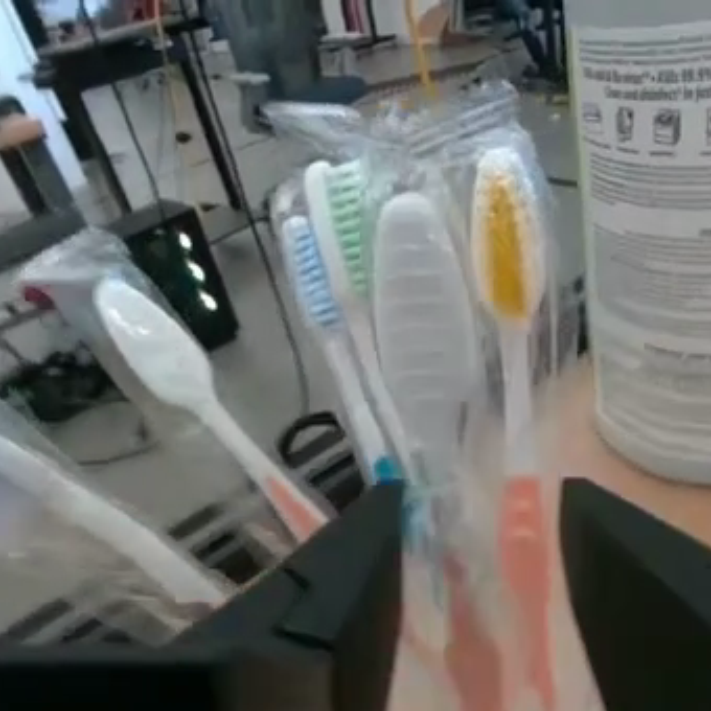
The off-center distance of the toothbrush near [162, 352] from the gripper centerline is 64 millimetres left.
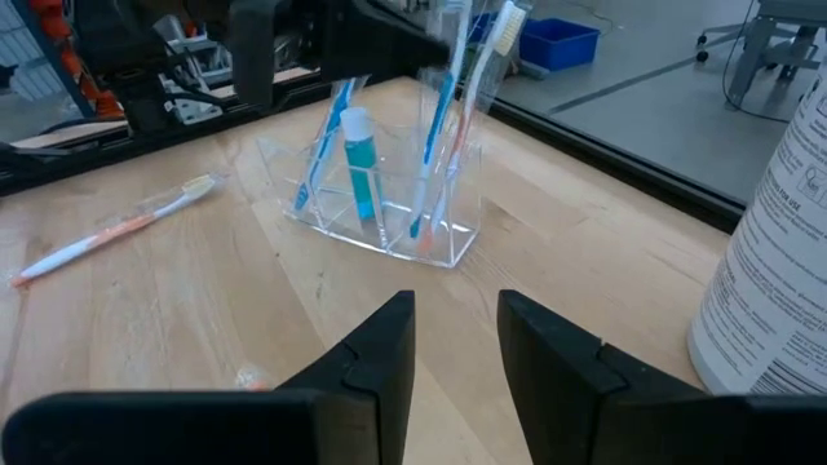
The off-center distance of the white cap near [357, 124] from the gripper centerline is 56 millimetres left.
